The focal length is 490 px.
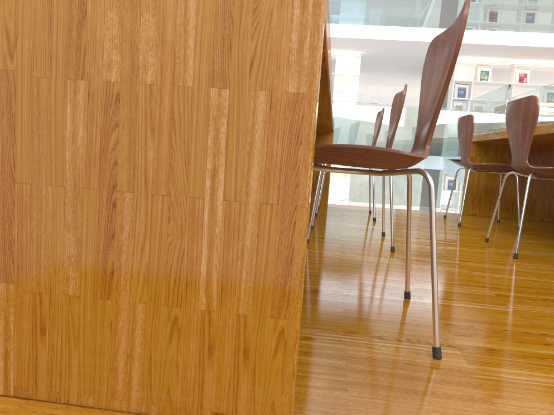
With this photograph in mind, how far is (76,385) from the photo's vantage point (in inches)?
27.5

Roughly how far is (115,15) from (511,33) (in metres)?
8.68

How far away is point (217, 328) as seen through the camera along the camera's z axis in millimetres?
664

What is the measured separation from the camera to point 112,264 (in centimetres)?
67

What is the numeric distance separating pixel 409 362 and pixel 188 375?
0.46 meters

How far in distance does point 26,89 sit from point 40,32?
77 millimetres

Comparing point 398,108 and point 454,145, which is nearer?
point 398,108

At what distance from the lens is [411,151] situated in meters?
1.21

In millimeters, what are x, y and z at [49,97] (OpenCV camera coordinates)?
(-302, -146, 659)

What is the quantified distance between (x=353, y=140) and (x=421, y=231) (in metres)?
1.31

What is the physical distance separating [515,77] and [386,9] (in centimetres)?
291

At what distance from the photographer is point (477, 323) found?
3.95 feet

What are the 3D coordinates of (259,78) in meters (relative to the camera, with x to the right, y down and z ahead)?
(-0.02, -0.16, 0.62)

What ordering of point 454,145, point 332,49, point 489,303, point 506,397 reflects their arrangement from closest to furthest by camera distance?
point 506,397 → point 489,303 → point 454,145 → point 332,49

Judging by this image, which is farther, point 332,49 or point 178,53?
point 332,49

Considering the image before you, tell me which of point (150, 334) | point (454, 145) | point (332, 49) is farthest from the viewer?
point (332, 49)

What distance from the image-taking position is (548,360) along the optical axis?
100 cm

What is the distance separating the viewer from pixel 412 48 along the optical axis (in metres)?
8.65

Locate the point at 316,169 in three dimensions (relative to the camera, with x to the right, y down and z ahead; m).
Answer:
(0.09, -0.08, 1.10)

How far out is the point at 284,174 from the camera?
0.63 metres

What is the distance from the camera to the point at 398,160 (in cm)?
98

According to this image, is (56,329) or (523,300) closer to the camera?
(56,329)

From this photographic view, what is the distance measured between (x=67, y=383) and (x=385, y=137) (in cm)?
342
